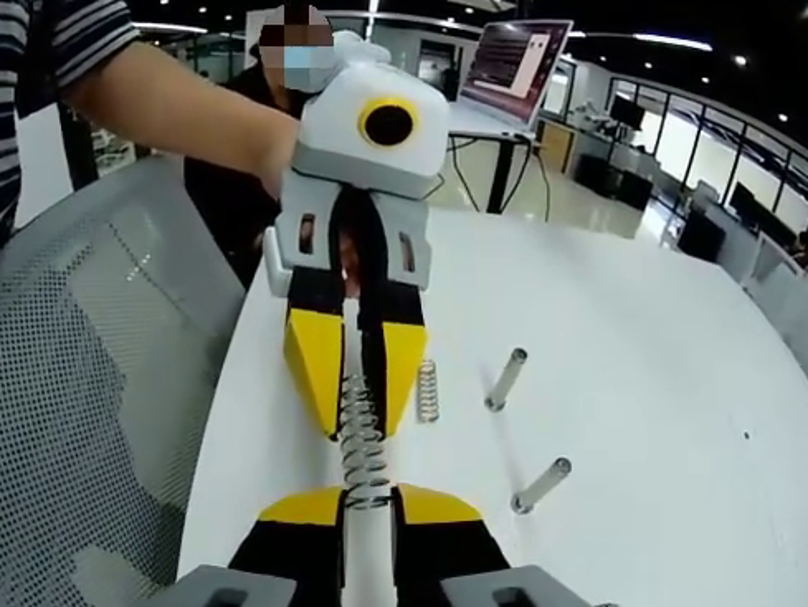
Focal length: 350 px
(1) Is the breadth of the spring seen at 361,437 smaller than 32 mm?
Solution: Yes.
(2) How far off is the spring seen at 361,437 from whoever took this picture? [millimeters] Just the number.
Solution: 131
